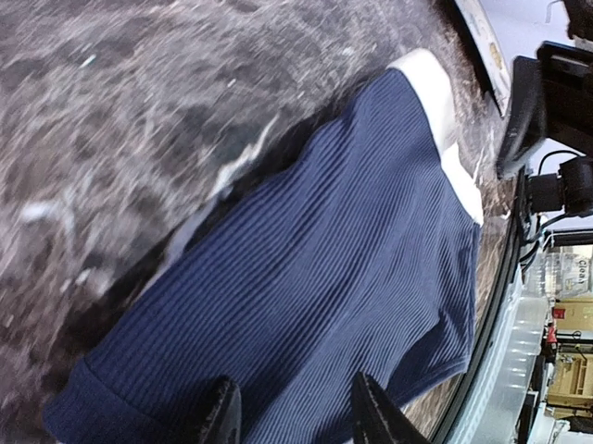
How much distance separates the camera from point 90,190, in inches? The camera is 2.9 in from point 90,190.
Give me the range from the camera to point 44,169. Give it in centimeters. Close to 6.6 cm.
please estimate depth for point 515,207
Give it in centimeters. I'd say 37.7 cm.
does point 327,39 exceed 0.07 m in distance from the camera yes
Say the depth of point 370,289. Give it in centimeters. Somewhere near 13.4 cm.
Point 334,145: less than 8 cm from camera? no
